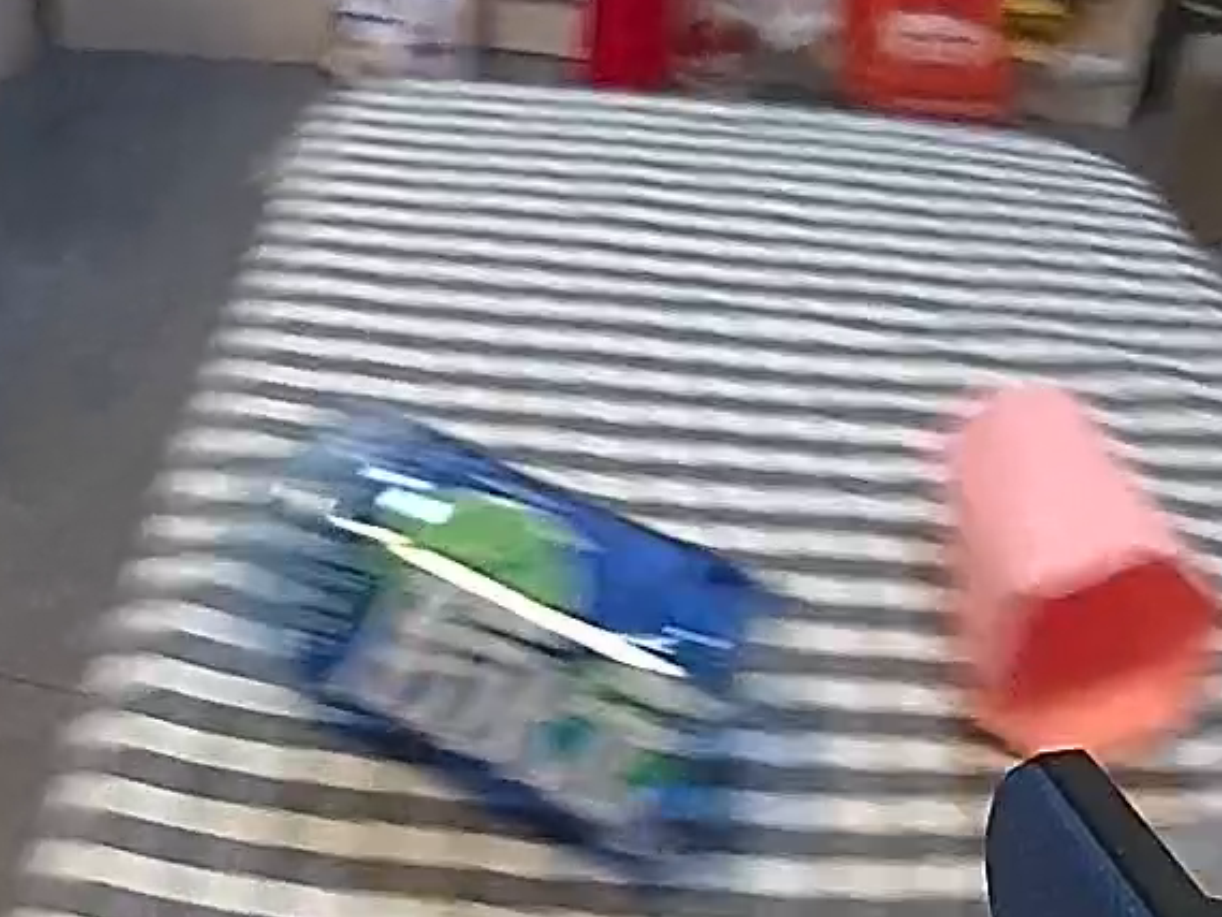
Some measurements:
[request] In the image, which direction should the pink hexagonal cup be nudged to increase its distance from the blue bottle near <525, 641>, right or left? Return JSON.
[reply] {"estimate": "right"}
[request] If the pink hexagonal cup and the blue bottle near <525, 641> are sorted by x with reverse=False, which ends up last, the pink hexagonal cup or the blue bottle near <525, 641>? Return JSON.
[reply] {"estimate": "the pink hexagonal cup"}
